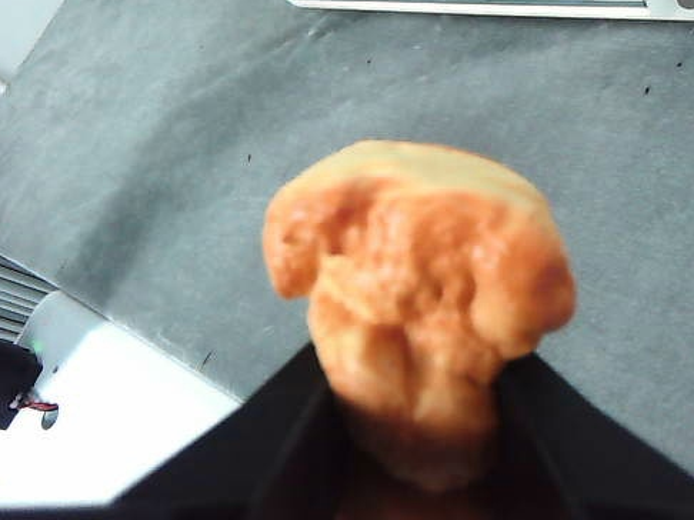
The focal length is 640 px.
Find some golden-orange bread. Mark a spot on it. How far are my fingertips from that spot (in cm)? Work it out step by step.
Where the fingertips would meet: at (416, 329), depth ≈ 12.3 cm
Golden-orange bread: at (423, 249), depth ≈ 8.4 cm
Forward = object depth − fingertip depth = 8.4 − 12.3 = -3.9 cm
Right of the fingertips ≈ 0.1 cm
Down from the fingertips ≈ -2.0 cm
Distance = √(forward² + right² + down²) = √((-3.9)² + 0.1² + (-2.0)²) = 4.4 cm
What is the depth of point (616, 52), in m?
0.392
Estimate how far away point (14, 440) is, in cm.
50.4
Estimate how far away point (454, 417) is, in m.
0.084
